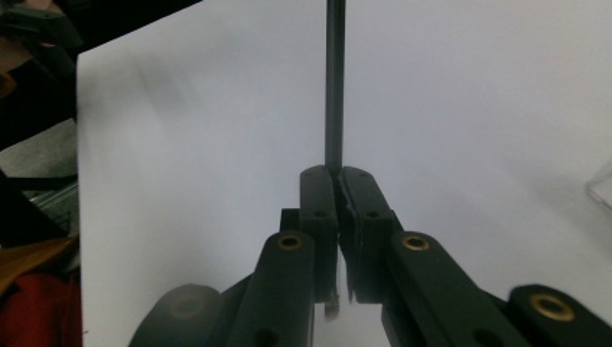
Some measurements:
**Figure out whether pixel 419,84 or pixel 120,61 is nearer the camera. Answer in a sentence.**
Pixel 120,61 and pixel 419,84 differ in depth, and the closer of them is pixel 419,84.

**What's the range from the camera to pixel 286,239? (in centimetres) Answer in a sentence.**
Measured from the camera, pixel 286,239 is 7.2 cm away.

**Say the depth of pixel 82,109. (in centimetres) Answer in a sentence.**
The range from the camera to pixel 82,109 is 36.2 cm.

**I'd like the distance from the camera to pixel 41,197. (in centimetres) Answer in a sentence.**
The range from the camera to pixel 41,197 is 109.5 cm.

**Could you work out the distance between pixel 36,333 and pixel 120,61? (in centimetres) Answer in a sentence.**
The vector from pixel 36,333 to pixel 120,61 has a length of 31.9 cm.

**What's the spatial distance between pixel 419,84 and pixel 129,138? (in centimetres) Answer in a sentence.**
The distance from pixel 419,84 to pixel 129,138 is 28.1 cm.

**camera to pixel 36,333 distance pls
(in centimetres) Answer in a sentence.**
The picture puts pixel 36,333 at a depth of 24.8 cm.

